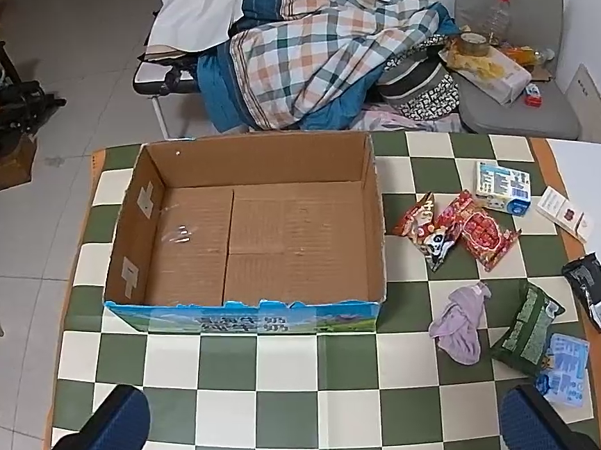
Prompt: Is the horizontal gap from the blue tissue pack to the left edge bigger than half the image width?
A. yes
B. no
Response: A. yes

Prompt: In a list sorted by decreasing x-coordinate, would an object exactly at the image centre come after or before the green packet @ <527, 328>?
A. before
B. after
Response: B. after

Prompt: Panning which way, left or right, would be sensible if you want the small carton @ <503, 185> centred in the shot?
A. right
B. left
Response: A. right

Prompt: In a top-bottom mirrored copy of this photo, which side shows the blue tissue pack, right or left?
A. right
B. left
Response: A. right

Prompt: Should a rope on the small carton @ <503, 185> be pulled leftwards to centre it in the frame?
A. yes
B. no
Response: A. yes

